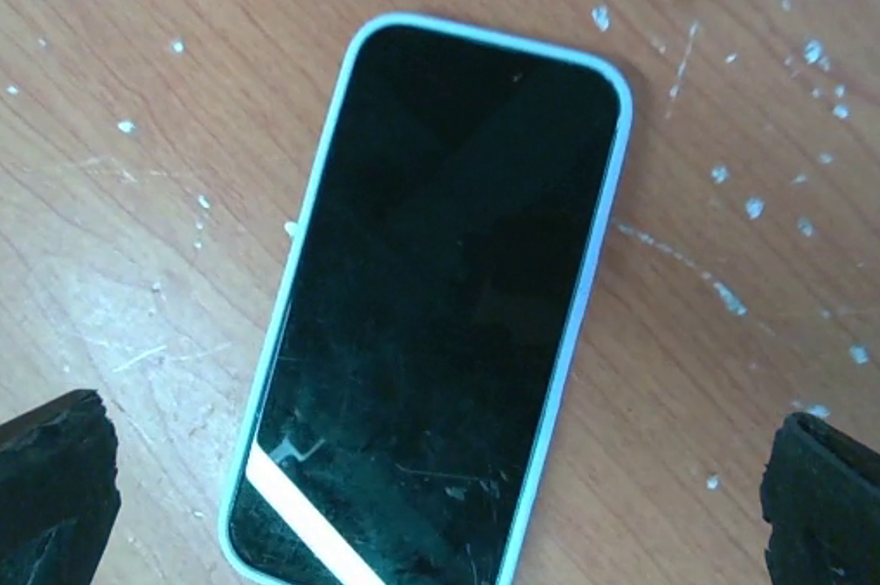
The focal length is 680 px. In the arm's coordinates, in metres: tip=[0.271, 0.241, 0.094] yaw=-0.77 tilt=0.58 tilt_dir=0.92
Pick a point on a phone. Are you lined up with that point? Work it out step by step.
Phone: pixel (404, 404)
Where the gripper would land: (472, 357)
Offset right in the image ≈ -0.017 m
Offset up in the image ≈ -0.012 m
Image right, in the arm's axes = (cos(yaw), sin(yaw)) = (cos(-0.77), sin(-0.77)) = (0.718, -0.696)
Image up, in the arm's axes = (-sin(yaw), cos(yaw)) = (0.696, 0.718)
Move = offset right · image right + offset up · image up = -0.017 · (0.718, -0.696) + (-0.012) · (0.696, 0.718) = (-0.021, 0.003) m
New position = tip + move = (0.271, 0.241) + (-0.021, 0.003) = (0.250, 0.244) m
Length of the move = √((-0.021)² + 0.003²) = 0.021 m
Lined up (within 0.02 m)? 0.021 ≥ 0.02, so no
